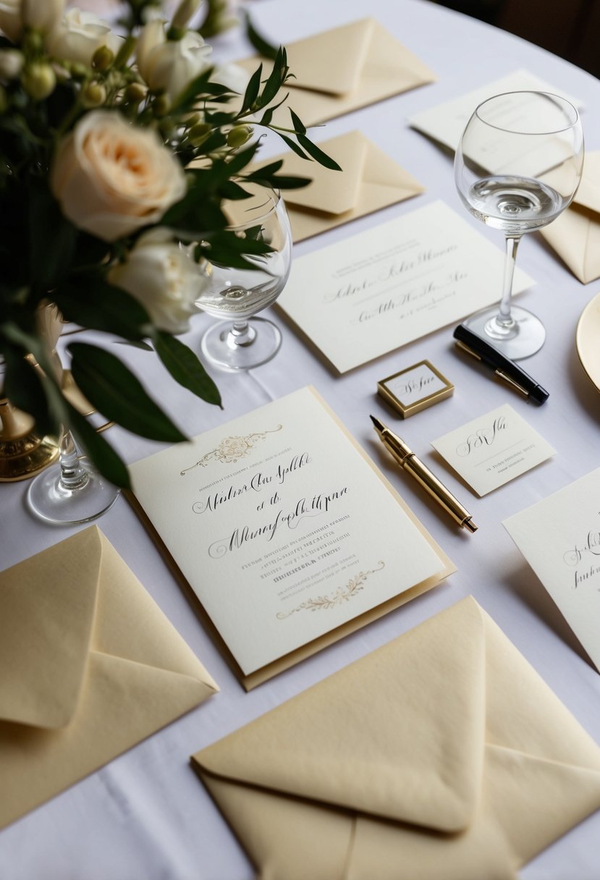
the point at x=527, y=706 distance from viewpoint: 27.3 in
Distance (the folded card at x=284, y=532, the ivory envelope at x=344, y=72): 19.0 in
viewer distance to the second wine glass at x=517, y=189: 33.0 in
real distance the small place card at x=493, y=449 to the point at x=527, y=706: 7.2 in
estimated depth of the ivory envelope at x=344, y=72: 42.2 in
